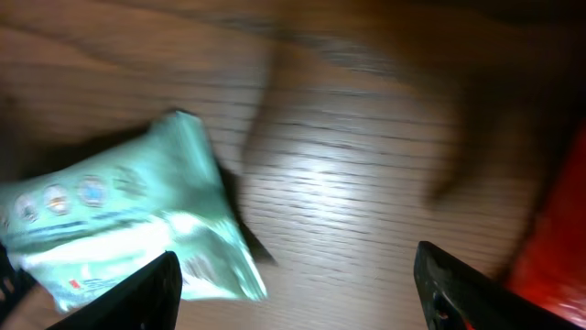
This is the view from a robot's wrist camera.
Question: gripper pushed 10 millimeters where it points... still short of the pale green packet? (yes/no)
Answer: yes

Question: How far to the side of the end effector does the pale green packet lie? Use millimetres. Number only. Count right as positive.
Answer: -65

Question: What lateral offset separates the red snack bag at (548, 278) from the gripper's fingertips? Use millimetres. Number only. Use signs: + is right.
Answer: +87

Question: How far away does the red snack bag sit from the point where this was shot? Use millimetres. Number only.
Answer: 99

